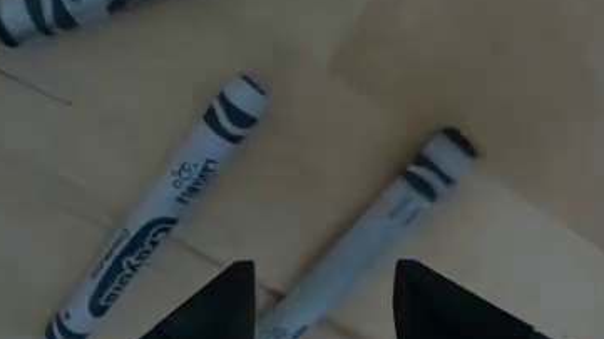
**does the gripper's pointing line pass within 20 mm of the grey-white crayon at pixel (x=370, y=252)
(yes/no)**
Yes.

